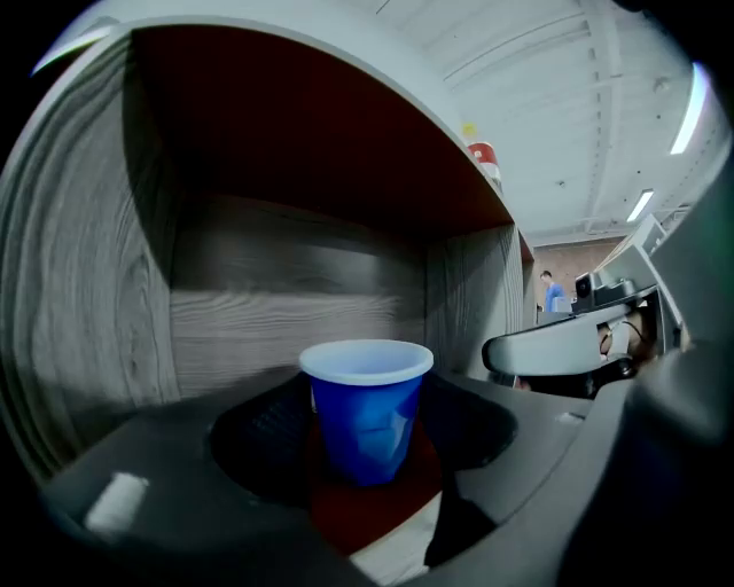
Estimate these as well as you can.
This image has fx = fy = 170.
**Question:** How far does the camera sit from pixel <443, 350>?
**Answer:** 9.1 inches

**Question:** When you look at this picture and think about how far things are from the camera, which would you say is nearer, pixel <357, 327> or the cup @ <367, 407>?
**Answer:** The cup @ <367, 407>

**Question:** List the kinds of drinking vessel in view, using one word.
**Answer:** Cup

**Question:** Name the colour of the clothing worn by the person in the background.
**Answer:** Blue

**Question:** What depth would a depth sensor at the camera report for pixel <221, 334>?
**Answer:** 4.6 inches

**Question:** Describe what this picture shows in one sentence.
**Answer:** A gripper's dark jaws are on either side of a blue cup with a white rim in front of an open wood-grain shelf compartment, with a room and a person in the background.

